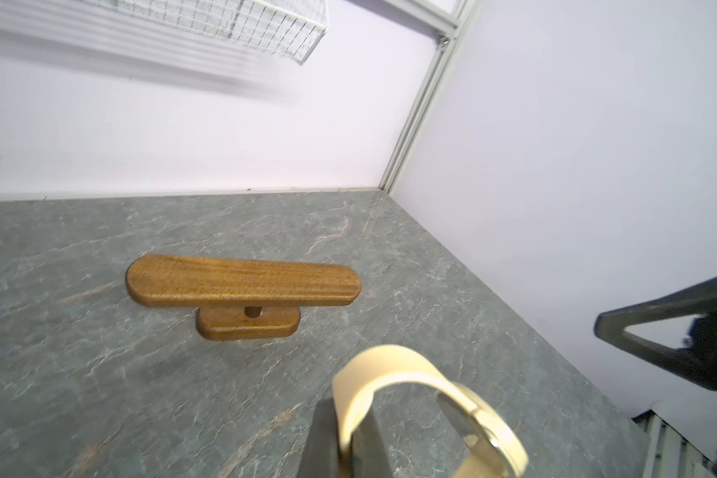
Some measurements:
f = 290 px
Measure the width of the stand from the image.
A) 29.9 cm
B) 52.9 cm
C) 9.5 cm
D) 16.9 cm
C
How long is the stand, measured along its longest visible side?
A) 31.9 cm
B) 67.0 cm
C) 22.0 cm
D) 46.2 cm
C
